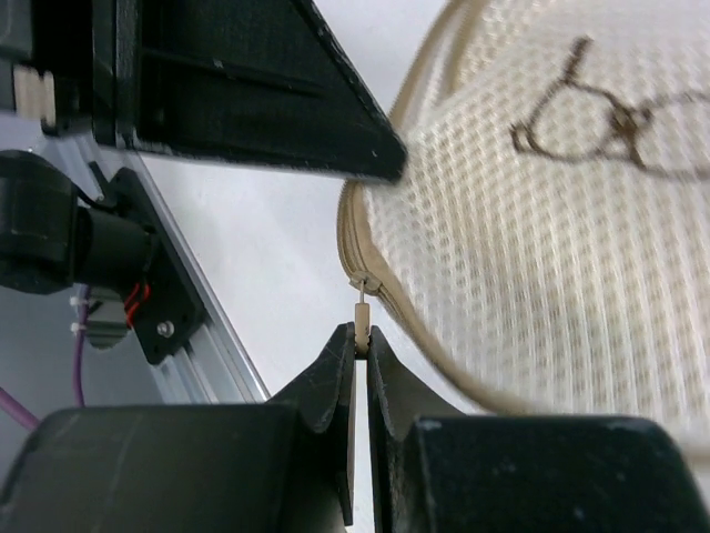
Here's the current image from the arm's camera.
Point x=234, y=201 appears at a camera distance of 37 centimeters.
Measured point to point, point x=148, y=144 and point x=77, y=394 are 38 centimeters apart.
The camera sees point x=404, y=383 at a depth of 9 centimeters.
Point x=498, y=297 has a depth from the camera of 12 centimeters.
